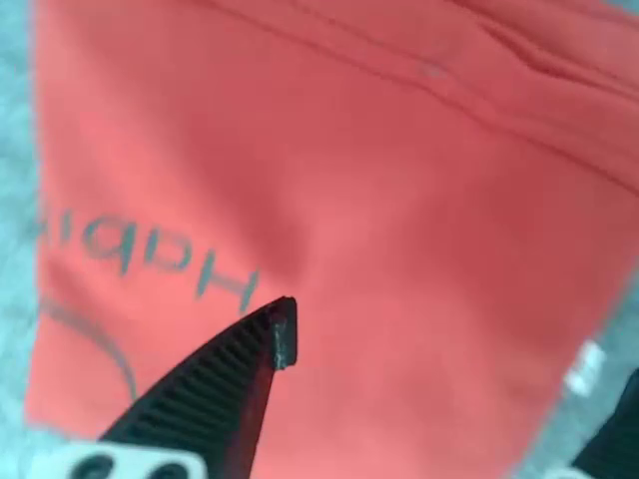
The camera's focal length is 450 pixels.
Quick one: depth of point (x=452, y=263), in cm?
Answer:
~14.2 cm
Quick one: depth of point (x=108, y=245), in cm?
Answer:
~14.7 cm
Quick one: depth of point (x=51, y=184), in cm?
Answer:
~13.8 cm
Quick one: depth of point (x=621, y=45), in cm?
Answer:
~11.5 cm
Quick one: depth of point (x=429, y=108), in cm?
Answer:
~12.4 cm
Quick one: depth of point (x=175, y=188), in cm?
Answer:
~13.7 cm
